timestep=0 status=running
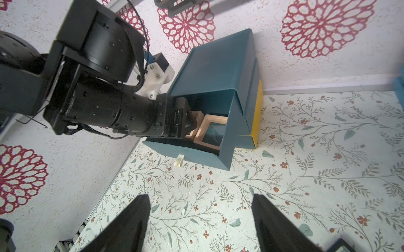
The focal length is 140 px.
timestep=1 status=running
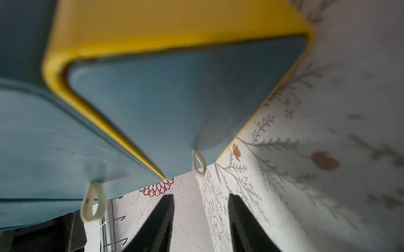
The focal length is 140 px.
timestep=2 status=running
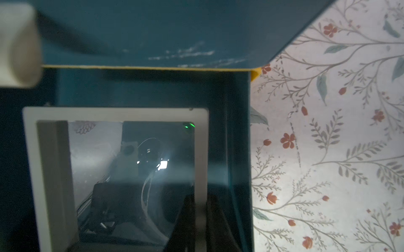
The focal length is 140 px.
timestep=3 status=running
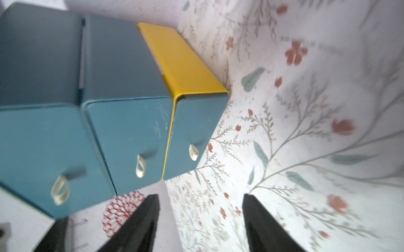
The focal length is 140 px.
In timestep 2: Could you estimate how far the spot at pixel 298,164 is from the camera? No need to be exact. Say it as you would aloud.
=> fifteen centimetres
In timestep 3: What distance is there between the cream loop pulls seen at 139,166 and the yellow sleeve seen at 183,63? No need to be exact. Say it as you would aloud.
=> fourteen centimetres
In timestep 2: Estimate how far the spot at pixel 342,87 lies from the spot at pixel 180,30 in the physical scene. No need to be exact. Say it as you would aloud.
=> twenty centimetres
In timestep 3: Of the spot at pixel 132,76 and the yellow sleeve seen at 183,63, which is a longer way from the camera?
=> the yellow sleeve seen at 183,63
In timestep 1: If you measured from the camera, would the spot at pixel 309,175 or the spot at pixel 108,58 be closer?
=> the spot at pixel 108,58
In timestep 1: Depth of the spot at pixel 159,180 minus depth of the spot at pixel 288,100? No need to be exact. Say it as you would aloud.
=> eleven centimetres
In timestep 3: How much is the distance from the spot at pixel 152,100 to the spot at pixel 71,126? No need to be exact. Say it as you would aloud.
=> seven centimetres
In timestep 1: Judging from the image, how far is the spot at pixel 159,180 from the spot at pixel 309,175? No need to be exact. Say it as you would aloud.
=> fifteen centimetres
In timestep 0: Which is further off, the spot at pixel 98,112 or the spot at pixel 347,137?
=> the spot at pixel 347,137
